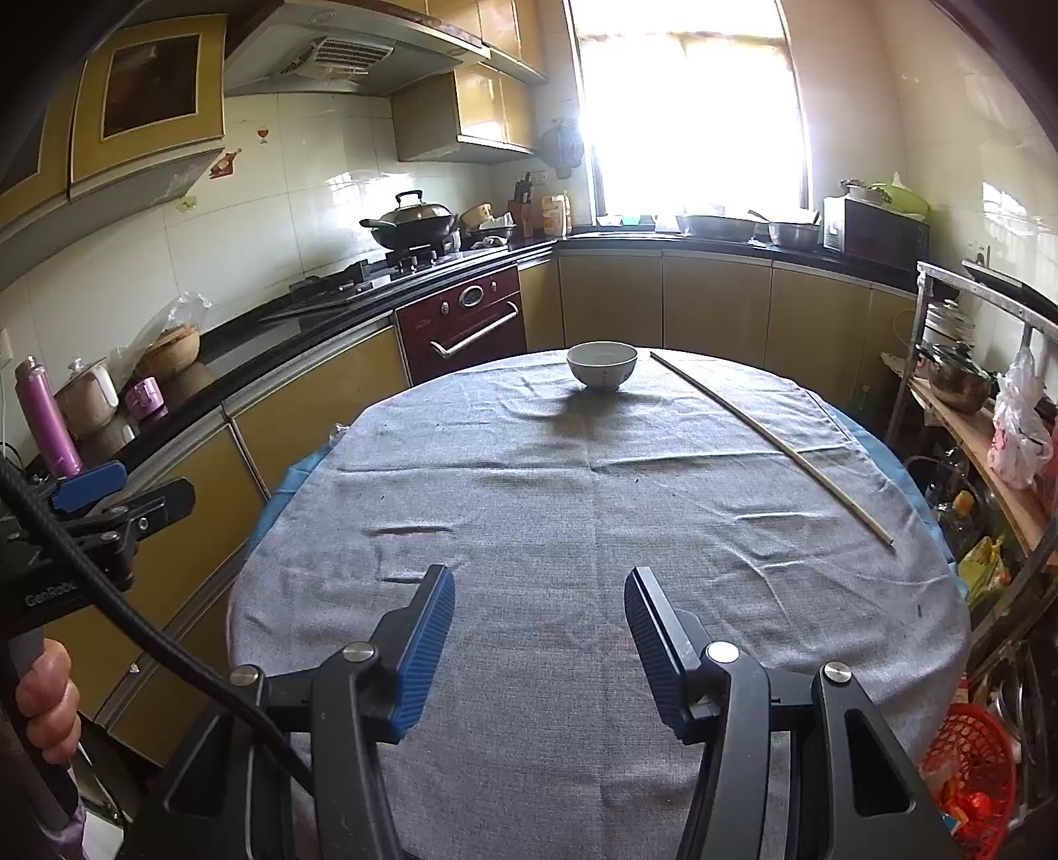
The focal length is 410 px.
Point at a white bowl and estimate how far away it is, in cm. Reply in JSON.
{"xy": [589, 365], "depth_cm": 59.5}
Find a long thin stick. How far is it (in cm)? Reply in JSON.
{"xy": [872, 524], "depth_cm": 32.9}
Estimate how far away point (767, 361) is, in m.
1.370
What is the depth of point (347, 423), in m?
0.750
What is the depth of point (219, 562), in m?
0.510
